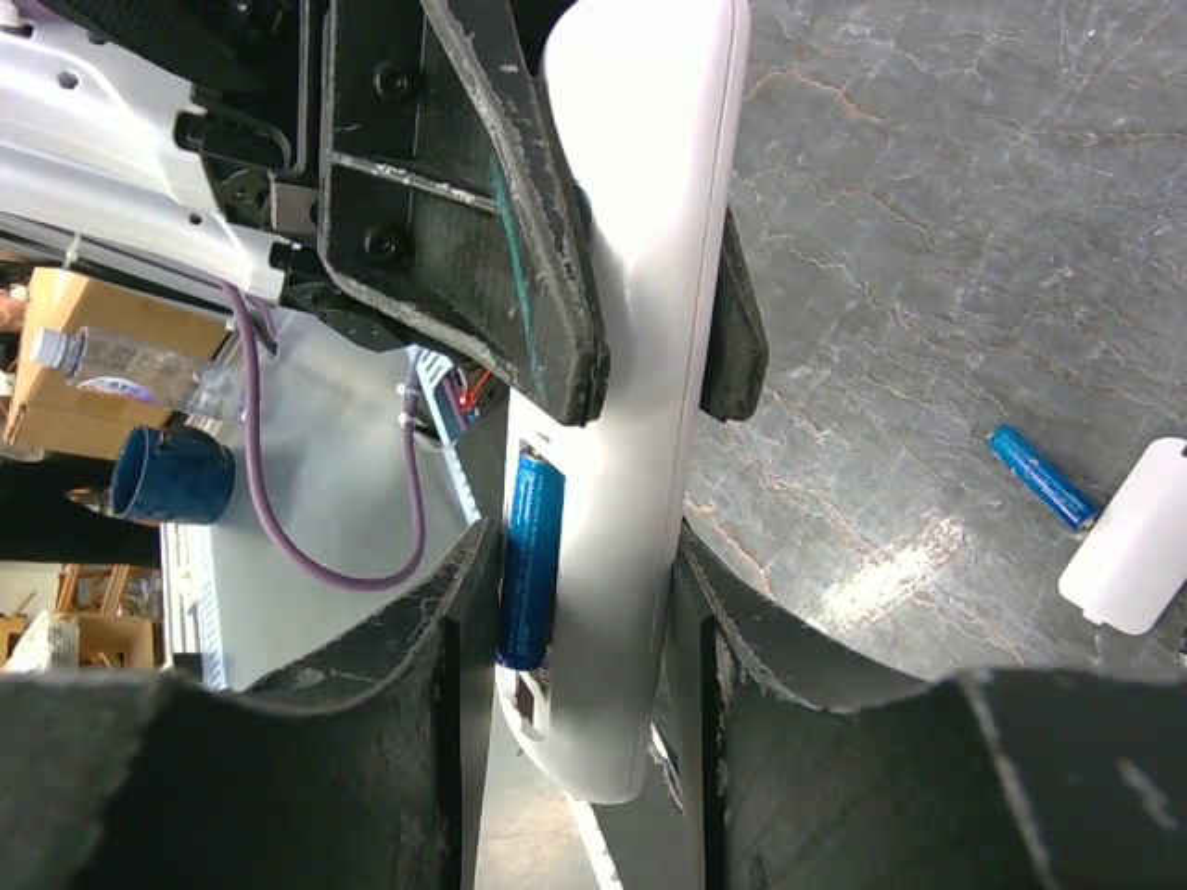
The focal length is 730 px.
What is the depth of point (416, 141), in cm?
14.1
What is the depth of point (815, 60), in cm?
35.4
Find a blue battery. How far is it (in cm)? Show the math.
Position in the image: (1021, 455)
Opposite edges: (993, 432), (1091, 522)
Size in pixels = sqrt((1091 - 993)^2 + (522 - 432)^2) = 133 px
Actual size ≈ 4.2 cm
Depth = focal length * actual size / size in pixels = 730 * 4.2 / 133 = 23.1 cm
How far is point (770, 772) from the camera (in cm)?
6.2
